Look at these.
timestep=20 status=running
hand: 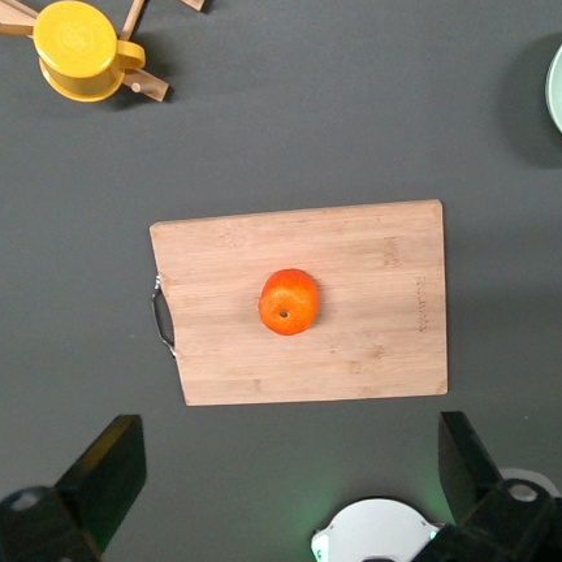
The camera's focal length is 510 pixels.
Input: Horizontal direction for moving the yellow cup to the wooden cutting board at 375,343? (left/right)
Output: Right.
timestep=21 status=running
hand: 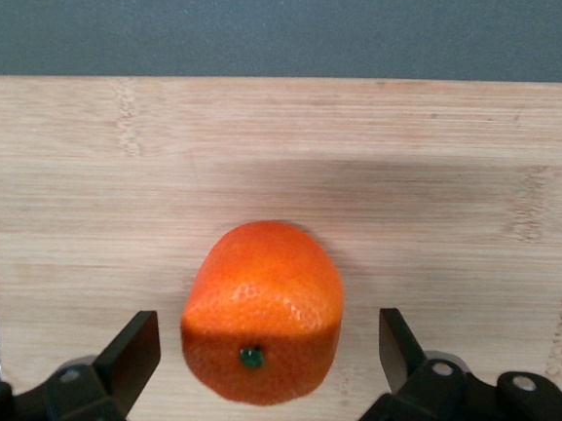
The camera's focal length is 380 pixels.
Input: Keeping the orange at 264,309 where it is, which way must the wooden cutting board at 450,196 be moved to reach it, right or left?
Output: Left.
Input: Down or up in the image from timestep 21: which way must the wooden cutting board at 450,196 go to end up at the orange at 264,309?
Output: Down.
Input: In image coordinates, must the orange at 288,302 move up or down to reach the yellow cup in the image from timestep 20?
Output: Up.
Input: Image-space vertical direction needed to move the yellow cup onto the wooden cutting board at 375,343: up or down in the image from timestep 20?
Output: Down.
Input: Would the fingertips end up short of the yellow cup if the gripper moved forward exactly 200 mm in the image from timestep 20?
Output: Yes.
